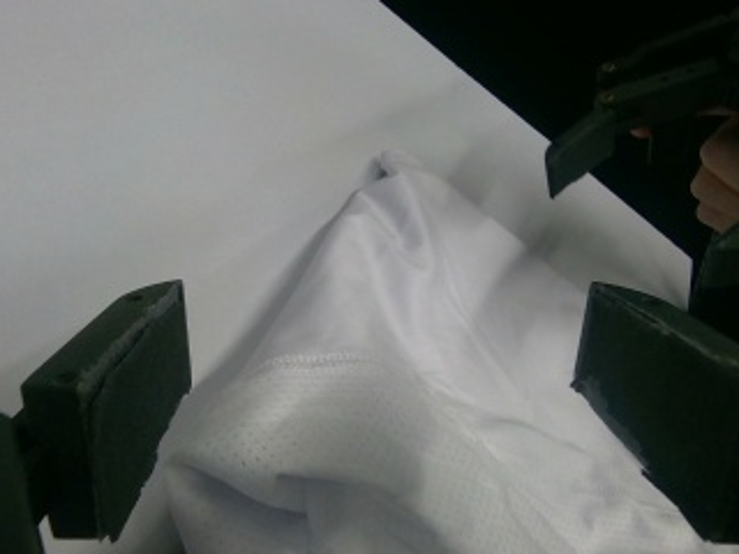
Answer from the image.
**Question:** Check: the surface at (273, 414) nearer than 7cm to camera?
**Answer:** No

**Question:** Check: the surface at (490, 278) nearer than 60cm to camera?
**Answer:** Yes

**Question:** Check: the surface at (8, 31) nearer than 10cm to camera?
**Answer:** No

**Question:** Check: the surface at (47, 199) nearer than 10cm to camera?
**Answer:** No

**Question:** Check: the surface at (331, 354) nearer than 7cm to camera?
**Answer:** No

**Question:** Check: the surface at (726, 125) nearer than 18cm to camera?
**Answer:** No

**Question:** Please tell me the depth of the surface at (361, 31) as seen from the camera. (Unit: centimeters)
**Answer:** Depth: 36.5cm.

